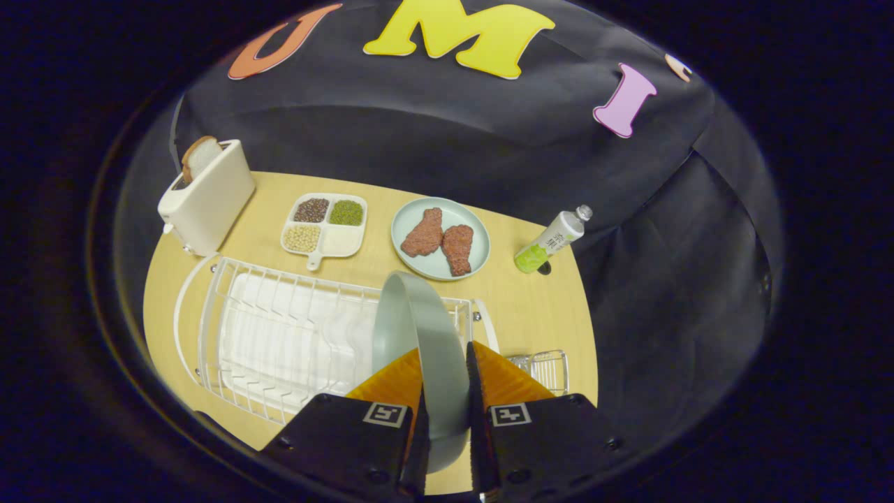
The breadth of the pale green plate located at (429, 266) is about 8 inches.
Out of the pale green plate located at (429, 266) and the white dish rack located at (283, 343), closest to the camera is the white dish rack.
